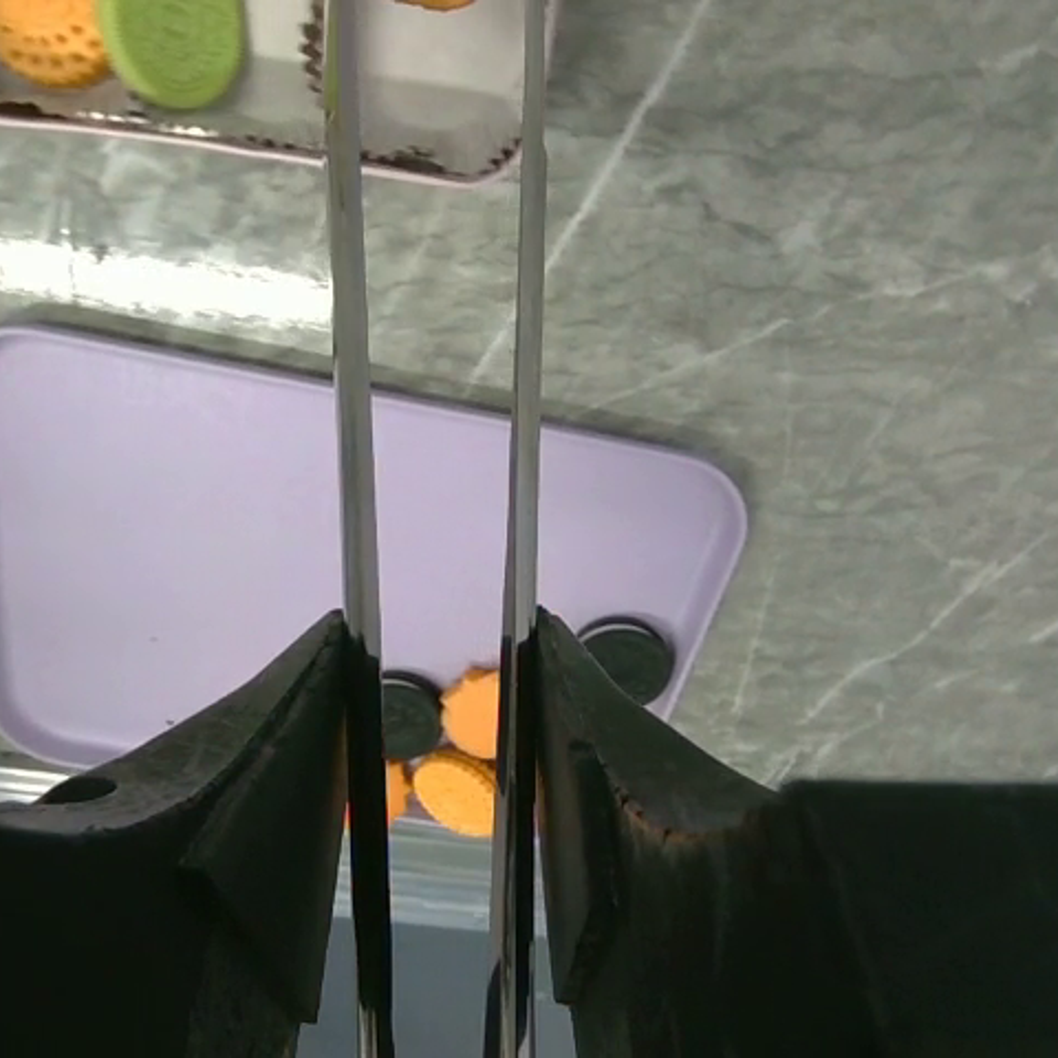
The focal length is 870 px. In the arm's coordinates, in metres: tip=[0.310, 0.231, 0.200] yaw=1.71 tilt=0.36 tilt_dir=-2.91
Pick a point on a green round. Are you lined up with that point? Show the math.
Green round: at (175, 49)
Spot straight below the gripper: (441, 631)
Error right in the picture ≈ -0.086 m
Error up in the picture ≈ 0.086 m
Picture right, in the arm's axes = (cos(yaw), sin(yaw)) = (cos(1.71), sin(1.71)) = (-0.139, 0.990)
Picture up, in the arm's axes = (-sin(yaw), cos(yaw)) = (-0.990, -0.139)
Move = error right × picture right + error up × picture up = -0.086 × (-0.139, 0.990) + 0.086 × (-0.990, -0.139) = (-0.073, -0.097) m
Goal = tip + move = (0.310, 0.231) + (-0.073, -0.097) = (0.237, 0.134) m
Length of the move = √((-0.073)² + (-0.097)²) = 0.121 m
Lined up (within 0.02 m)? 0.121 ≥ 0.02, so no
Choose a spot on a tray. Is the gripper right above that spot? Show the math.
Tray: at (150, 494)
Spot straight below the gripper: (441, 631)
Error right in the picture ≈ -0.132 m
Error up in the picture ≈ -0.072 m, ignoring height (the point only appears above the landing spot because of the viewpoint)
Picture right, in the arm's axes = (cos(yaw), sin(yaw)) = (cos(1.71), sin(1.71)) = (-0.139, 0.990)
Picture up, in the arm's axes = (-sin(yaw), cos(yaw)) = (-0.990, -0.139)
Move = error right × picture right + error up × picture up = -0.132 × (-0.139, 0.990) + (-0.072) × (-0.990, -0.139) = (0.090, -0.121) m
Goal = tip + move = (0.310, 0.231) + (0.090, -0.121) = (0.400, 0.110) m
Length of the move = √(0.090² + (-0.121)²) = 0.151 m
Lined up (within 0.02 m)? 0.151 ≥ 0.02, so no
